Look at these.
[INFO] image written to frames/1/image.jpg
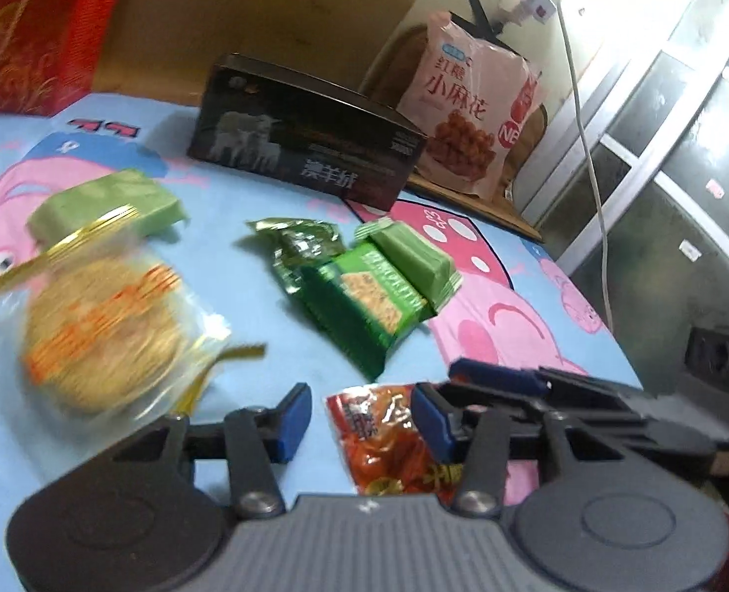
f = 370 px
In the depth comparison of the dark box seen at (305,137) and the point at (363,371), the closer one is the point at (363,371).
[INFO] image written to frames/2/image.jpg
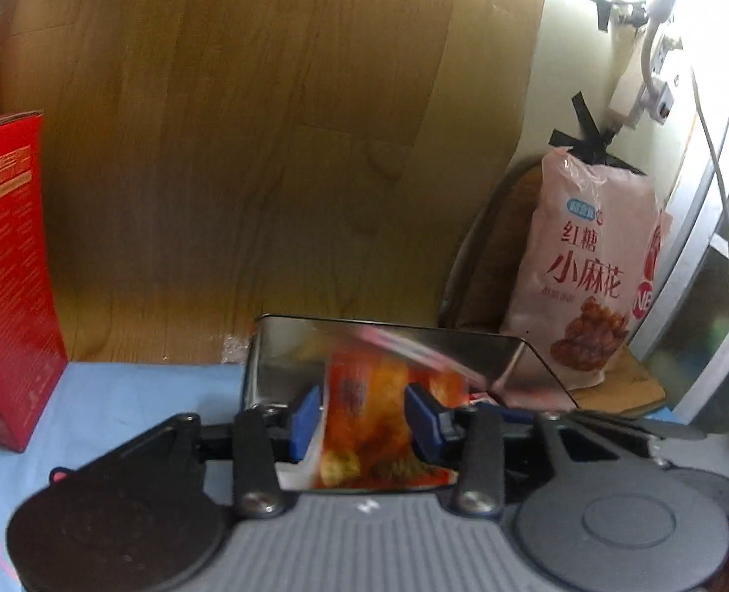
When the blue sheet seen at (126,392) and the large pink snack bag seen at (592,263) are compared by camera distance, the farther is the large pink snack bag.
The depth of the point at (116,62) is 16 cm.
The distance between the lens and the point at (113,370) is 24 cm.
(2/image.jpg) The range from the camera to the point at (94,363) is 24 cm.
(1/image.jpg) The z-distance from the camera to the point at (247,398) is 15 cm.
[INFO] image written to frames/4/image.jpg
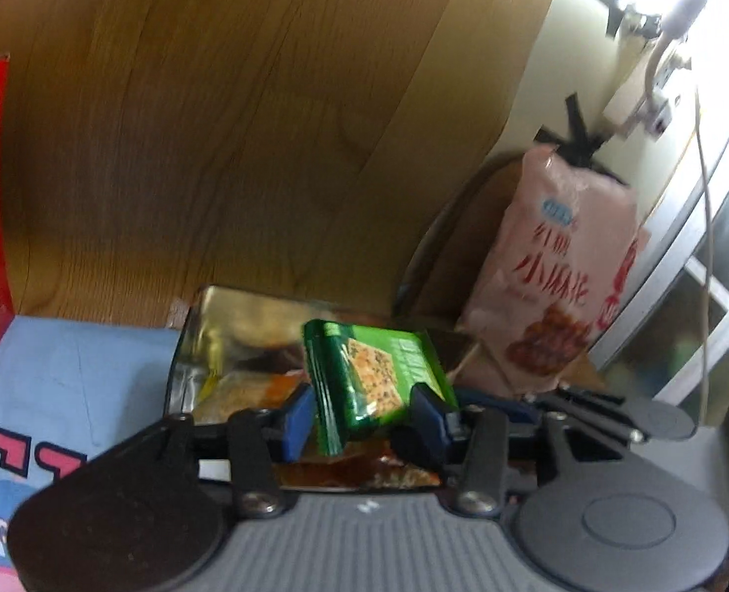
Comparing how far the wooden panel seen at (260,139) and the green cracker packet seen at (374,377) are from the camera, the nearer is the green cracker packet.
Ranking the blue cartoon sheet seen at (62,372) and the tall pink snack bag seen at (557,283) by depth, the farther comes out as the tall pink snack bag.
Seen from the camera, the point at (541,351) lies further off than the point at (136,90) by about 16 cm.
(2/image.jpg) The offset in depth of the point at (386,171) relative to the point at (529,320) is -6 cm.
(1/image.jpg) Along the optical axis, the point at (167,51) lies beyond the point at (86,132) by 10 cm.
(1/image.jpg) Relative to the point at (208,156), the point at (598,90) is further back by 26 cm.
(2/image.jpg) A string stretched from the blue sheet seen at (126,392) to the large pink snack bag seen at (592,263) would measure 41 cm.
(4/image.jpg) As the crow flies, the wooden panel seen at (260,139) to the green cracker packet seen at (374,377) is 17 cm.
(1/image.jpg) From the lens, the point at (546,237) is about 69 cm away.
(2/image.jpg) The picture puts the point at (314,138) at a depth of 24 cm.
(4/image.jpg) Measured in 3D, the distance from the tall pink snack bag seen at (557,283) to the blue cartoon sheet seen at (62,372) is 40 cm.
